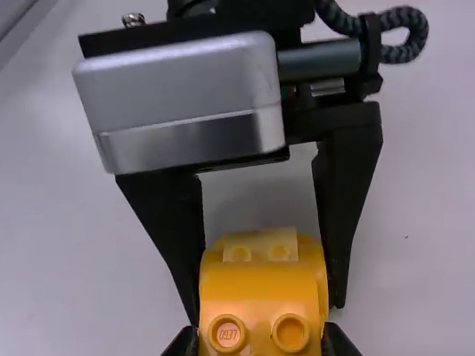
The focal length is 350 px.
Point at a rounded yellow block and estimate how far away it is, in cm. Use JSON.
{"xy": [258, 306], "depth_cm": 9.2}
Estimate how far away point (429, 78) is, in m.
0.268
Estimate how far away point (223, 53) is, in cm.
7.2
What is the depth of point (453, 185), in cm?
20.6
